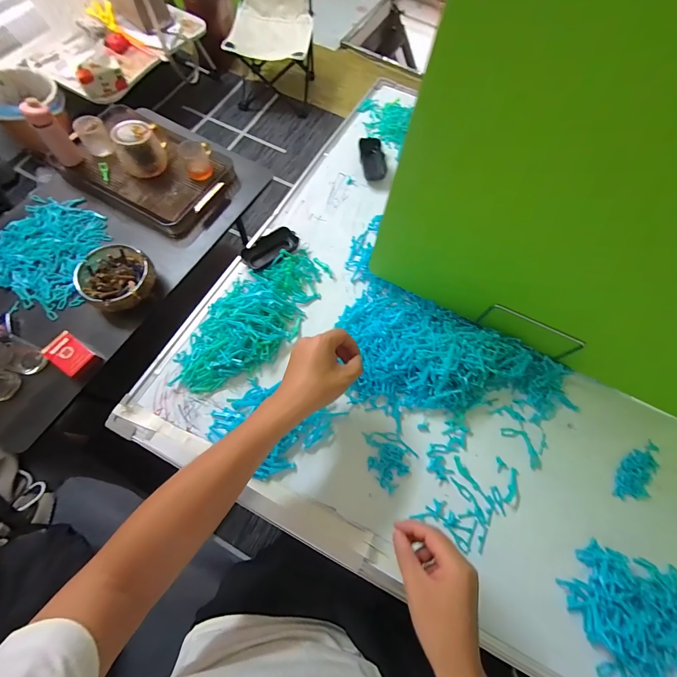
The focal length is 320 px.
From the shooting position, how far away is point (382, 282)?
1.951ft

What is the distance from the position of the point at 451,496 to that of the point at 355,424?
0.17 m

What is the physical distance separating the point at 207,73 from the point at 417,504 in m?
1.94

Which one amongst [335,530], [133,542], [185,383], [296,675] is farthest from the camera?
[185,383]

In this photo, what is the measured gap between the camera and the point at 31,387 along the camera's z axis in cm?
62.2

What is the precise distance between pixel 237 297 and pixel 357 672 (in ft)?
1.70

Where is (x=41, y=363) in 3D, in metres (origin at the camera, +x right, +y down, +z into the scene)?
(-0.577, 0.049, 0.628)

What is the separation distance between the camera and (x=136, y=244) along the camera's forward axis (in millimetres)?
741

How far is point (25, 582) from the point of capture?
19.83 inches

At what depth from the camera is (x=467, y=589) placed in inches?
12.81

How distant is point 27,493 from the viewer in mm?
606

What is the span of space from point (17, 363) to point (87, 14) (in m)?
1.39

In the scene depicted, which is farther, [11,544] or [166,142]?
[166,142]

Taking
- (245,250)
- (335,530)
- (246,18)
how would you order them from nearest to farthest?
(335,530)
(245,250)
(246,18)

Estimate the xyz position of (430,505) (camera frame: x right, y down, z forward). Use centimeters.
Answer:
(13.1, 24.0, 46.3)

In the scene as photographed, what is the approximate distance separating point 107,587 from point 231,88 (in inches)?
76.93

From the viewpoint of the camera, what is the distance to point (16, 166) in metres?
1.23

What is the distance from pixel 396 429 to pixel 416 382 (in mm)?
80

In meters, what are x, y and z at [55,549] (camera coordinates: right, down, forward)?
(-0.469, 0.350, 0.535)

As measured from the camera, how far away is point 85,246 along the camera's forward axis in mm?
728

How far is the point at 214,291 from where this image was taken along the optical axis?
0.57 m

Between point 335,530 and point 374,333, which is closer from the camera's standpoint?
point 335,530

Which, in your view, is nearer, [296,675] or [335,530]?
[296,675]
